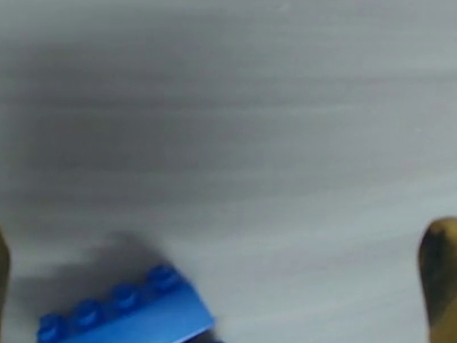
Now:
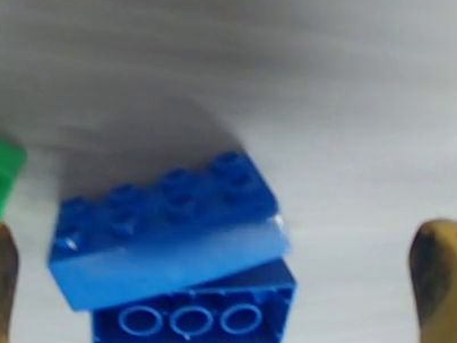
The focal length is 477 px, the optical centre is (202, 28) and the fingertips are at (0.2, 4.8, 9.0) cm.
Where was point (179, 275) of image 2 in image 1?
out of view
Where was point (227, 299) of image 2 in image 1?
out of view
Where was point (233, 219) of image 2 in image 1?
[164, 301]
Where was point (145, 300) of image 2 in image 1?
out of view
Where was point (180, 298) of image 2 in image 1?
out of view
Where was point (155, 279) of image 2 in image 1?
out of view
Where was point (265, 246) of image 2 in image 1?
[196, 320]
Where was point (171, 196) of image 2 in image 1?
[118, 296]
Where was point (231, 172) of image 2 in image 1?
[159, 275]
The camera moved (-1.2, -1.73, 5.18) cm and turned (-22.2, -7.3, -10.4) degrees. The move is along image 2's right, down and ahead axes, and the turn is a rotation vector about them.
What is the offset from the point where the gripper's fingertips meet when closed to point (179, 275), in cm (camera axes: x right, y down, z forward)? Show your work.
Same point in image 1: out of view, so can't triangulate
Depth ≈ 11.1 cm
Right of the camera ≈ -0.6 cm
Down from the camera ≈ 6.4 cm
From the fingertips = (right, down, depth) - fingertips = (-0.6, 6.4, 11.1) - (0.2, 4.8, 9.0) = (-0.8, 1.6, 2.1) cm
Would closing now pinch that exact spot? no
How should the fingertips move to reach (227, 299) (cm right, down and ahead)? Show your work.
Same point in image 1: out of view, so can't triangulate
Depth ≈ 13.1 cm
Right of the camera ≈ 0.8 cm
Down from the camera ≈ 8.5 cm
From the fingertips = (right, down, depth) - fingertips = (0.8, 8.5, 13.1) - (0.2, 4.8, 9.0) = (0.6, 3.7, 4.1) cm
Would closing now pinch that exact spot? no
